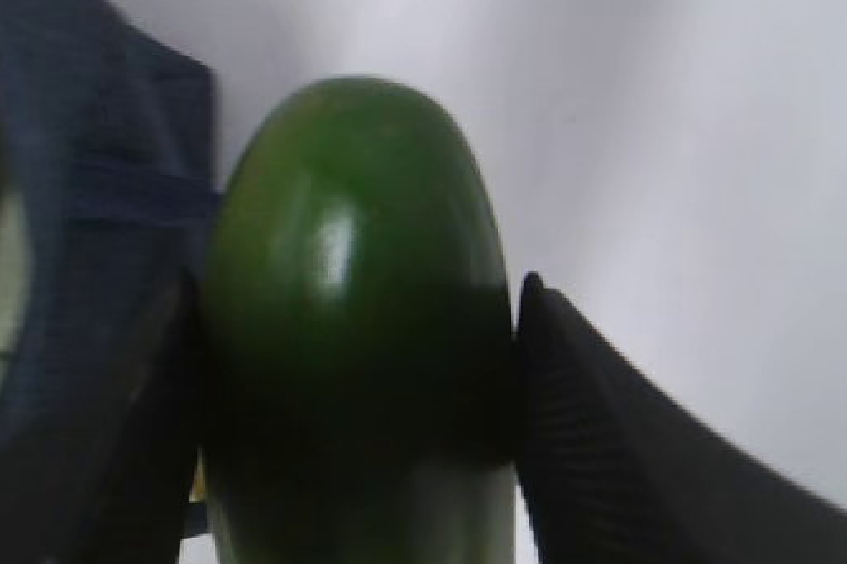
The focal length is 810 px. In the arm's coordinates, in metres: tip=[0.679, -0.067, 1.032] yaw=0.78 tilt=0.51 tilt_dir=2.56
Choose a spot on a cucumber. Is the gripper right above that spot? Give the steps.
Cucumber: at (361, 353)
Going straight down, the gripper lands at: (359, 342)
Error right in the picture ≈ 0.002 m
Error up in the picture ≈ 0.001 m
Picture right, in the arm's axes = (cos(yaw), sin(yaw)) = (cos(0.78), sin(0.78)) = (0.711, 0.703)
Picture up, in the arm's axes = (-sin(yaw), cos(yaw)) = (-0.703, 0.711)
Move = error right × picture right + error up × picture up = 0.002 × (0.711, 0.703) + 0.001 × (-0.703, 0.711) = (0.001, 0.002) m
New position = tip + move = (0.679, -0.067) + (0.001, 0.002) = (0.680, -0.065) m
Length of the move = √(0.001² + 0.002²) = 0.002 m
Lined up (within 0.02 m)? 0.002 < 0.02, so yes
